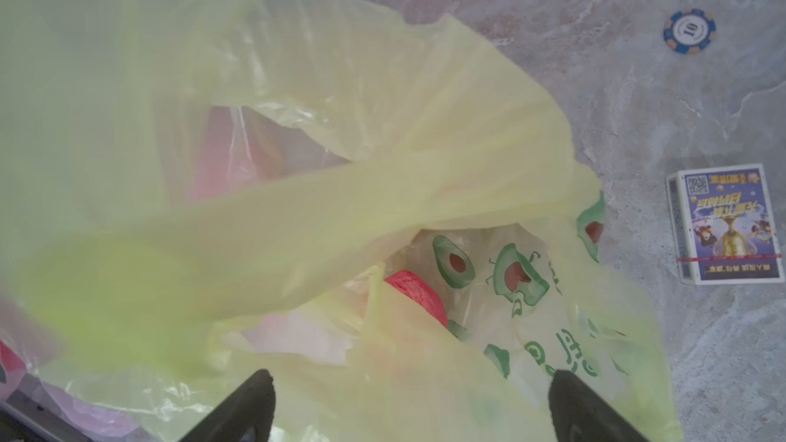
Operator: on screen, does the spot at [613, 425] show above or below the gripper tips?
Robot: Below.
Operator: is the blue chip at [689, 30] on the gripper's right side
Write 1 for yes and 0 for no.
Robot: 1
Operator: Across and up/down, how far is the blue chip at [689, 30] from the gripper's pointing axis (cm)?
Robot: 26.4 centimeters right, 10.6 centimeters up.
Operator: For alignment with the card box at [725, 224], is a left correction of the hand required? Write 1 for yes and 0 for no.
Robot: 0
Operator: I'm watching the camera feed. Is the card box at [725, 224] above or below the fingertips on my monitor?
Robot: Above.
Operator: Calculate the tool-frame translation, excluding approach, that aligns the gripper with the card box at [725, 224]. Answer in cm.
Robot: 25.5 centimeters right, 2.9 centimeters down.
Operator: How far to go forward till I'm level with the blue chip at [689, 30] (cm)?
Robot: Approx. 26.7 centimeters.
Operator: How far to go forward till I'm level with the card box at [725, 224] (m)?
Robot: Approx. 0.153 meters.
